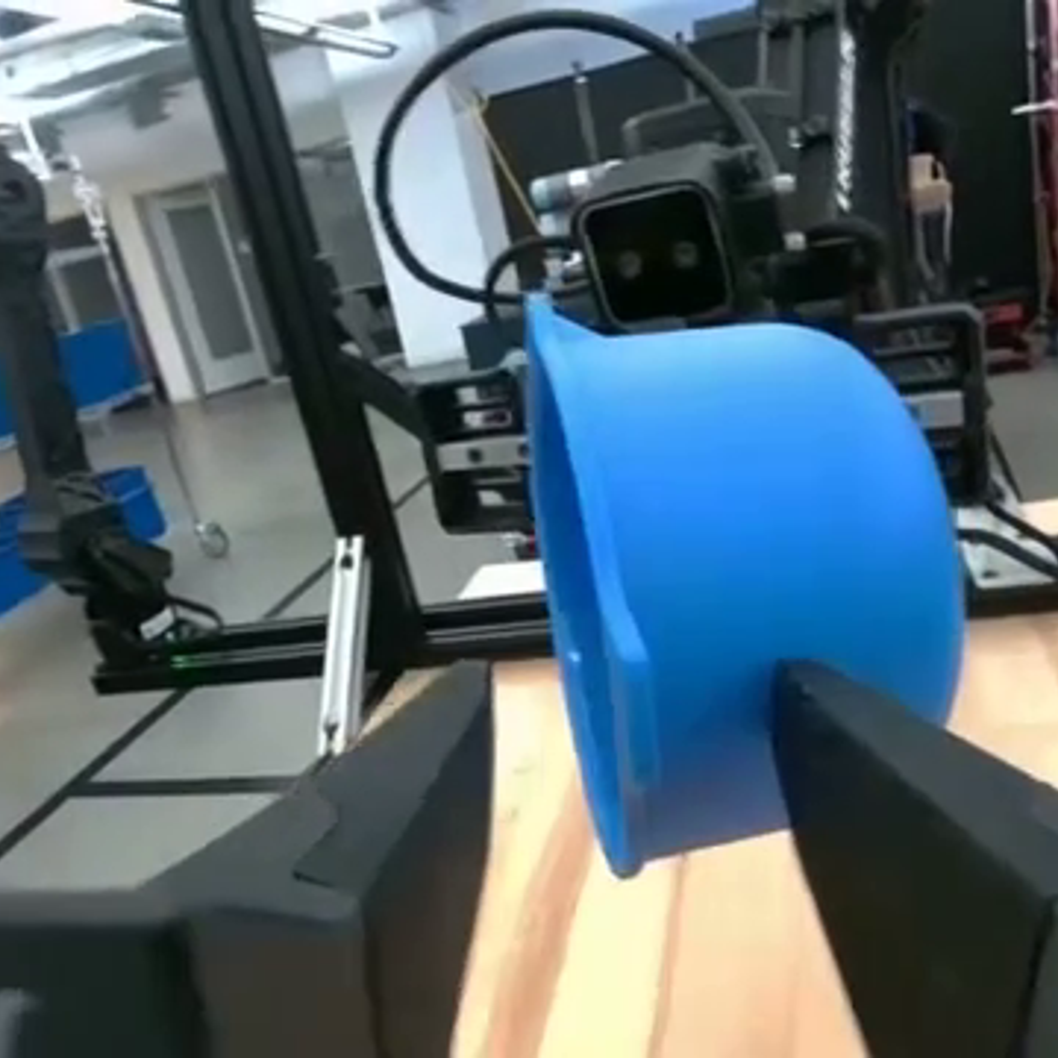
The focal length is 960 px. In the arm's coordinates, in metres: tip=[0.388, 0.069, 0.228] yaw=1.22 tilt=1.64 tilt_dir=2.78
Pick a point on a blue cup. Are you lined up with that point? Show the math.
Blue cup: at (742, 495)
Spot straight below the gripper: (629, 695)
Gap right in the image ≈ 0.018 m
Gap up in the image ≈ 0.004 m
Image right, in the arm's axes = (cos(yaw), sin(yaw)) = (cos(1.22), sin(1.22)) = (0.344, 0.939)
Image up, in the arm's axes = (-sin(yaw), cos(yaw)) = (-0.939, 0.344)
Move = gap right × image right + gap up × image up = 0.018 × (0.344, 0.939) + 0.004 × (-0.939, 0.344) = (0.002, 0.018) m
New position = tip + move = (0.388, 0.069) + (0.002, 0.018) = (0.390, 0.087) m
Length of the move = √(0.002² + 0.018²) = 0.018 m
Lined up (within 0.02 m)? 0.018 < 0.02, so yes
